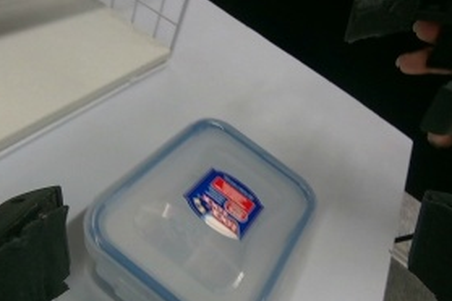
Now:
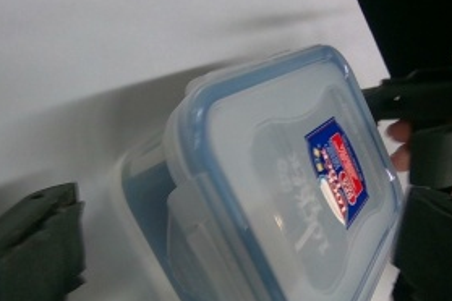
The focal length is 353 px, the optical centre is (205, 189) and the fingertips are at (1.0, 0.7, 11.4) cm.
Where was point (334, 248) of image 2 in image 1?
[229, 257]
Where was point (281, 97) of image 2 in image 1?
[157, 181]
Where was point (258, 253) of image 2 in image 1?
[155, 283]
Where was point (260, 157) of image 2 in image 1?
[146, 227]
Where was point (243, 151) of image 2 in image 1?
[132, 229]
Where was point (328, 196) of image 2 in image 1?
[214, 225]
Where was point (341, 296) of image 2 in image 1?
[249, 286]
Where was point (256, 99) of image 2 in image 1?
[137, 193]
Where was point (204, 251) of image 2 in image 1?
[130, 295]
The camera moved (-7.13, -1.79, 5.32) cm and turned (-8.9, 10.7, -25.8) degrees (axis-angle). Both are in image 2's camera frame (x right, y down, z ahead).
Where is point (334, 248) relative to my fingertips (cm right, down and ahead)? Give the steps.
Match in image 1: (229, 257)
Lens distortion: small
With the camera's turn undone = (229, 257) rotated by (8.9, -10.7, 25.8) degrees = (145, 192)
Shift in x = 145 - 334 = -189 px
Pixels from centre = 145 - 205 = -60 px
Depth = (focal length * move right - pixels from centre * move ahead) / shift = (353 * (-7.13) - (-60) * 5.32) / (-189) = (-2516.89 - (-319.2)) / (-189) = -2197.69 / (-189) = 11.6 cm
Right of the camera = (x - centre x) * depth / focal length = (334 - 205) * 11.6 / 353 = 4.2 cm
Down from the camera = (y - centre y) * depth / focal length = (248 - 189) * 11.6 / 353 = 1.9 cm
Offset = (right, down, depth) - fingertips = (4.2, 1.9, 11.6) - (1.0, 0.7, 11.4) = (3.2, 1.2, 0.2) cm
Would closing now pinch that exact spot? maybe
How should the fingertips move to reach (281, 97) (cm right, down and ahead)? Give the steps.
Match in image 1: (157, 181)
Lens distortion: small
With the camera's turn undone = (157, 181) rotated by (8.9, -10.7, 25.8) degrees = (109, 89)
Shift in x = 109 - 281 = -172 px
Pixels from centre = 109 - 205 = -96 px
Depth = (focal length * move right - pixels from centre * move ahead) / shift = (353 * (-7.13) - (-96) * 5.32) / (-172) = (-2516.89 - (-510.72)) / (-172) = -2006.17 / (-172) = 11.7 cm
Right of the camera = (x - centre x) * depth / focal length = (281 - 205) * 11.7 / 353 = 2.5 cm
Down from the camera = (y - centre y) * depth / focal length = (97 - 189) * 11.7 / 353 = -3.0 cm
Offset = (right, down, depth) - fingertips = (2.5, -3.0, 11.7) - (1.0, 0.7, 11.4) = (1.5, -3.7, 0.3) cm
Would closing now pinch that exact spot? no
